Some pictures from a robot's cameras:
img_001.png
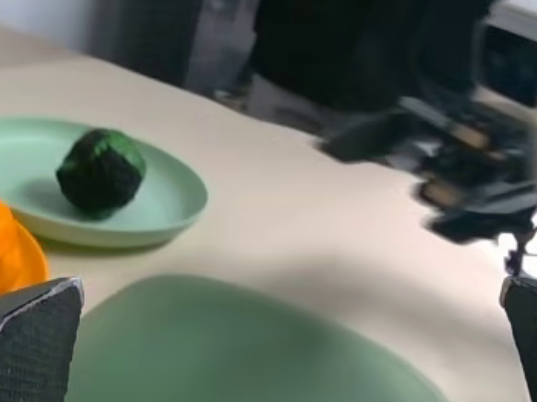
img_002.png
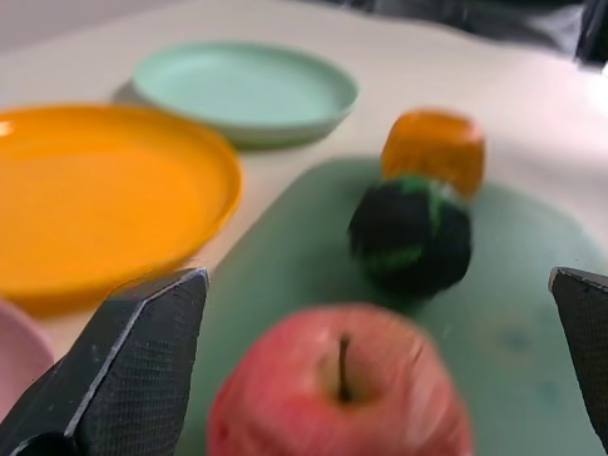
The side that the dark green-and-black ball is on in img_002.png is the right.
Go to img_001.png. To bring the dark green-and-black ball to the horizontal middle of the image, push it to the right.
